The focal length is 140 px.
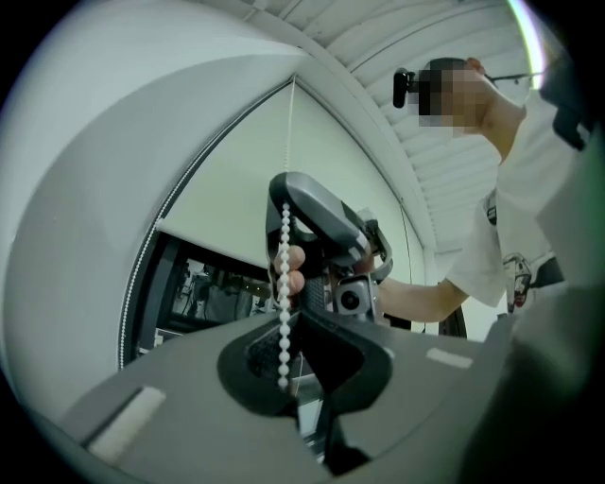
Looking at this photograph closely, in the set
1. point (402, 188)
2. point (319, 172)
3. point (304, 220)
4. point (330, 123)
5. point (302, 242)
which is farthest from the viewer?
point (402, 188)

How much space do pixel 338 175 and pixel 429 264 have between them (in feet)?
9.680

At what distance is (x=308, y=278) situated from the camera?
0.146 meters

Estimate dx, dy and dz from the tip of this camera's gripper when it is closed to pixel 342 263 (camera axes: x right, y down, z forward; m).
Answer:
(0.035, -0.028, 0.039)

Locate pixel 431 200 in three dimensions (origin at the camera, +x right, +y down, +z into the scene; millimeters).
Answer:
(1941, -590, 1681)

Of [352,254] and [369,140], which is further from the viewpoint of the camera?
[369,140]

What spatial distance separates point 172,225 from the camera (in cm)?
20.1

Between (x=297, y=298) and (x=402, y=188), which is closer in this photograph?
(x=297, y=298)

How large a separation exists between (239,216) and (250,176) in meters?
0.115

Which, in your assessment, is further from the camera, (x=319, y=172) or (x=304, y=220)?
(x=319, y=172)

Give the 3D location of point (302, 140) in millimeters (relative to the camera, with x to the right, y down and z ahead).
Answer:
(-2, -422, 532)

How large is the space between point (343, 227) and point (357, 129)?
1.271 metres

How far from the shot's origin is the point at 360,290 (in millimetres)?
124

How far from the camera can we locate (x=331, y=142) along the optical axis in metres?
0.715

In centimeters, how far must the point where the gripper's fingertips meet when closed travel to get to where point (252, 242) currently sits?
22.5

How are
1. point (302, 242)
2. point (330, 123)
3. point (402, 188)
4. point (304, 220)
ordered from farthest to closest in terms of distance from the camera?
point (402, 188) → point (330, 123) → point (302, 242) → point (304, 220)

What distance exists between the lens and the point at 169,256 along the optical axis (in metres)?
0.210

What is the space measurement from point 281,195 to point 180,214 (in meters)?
0.243

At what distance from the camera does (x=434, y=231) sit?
7.538ft

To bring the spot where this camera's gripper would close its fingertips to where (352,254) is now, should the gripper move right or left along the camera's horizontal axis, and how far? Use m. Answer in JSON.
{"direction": "right", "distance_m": 0.042}

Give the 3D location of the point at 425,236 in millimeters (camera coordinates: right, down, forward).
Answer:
(2335, -60, 2218)

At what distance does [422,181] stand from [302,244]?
2163 millimetres

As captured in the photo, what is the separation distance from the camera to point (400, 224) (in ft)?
4.290

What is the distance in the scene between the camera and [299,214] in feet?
0.341

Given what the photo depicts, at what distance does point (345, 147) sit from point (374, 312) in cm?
100.6

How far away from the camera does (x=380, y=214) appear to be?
36.67 inches
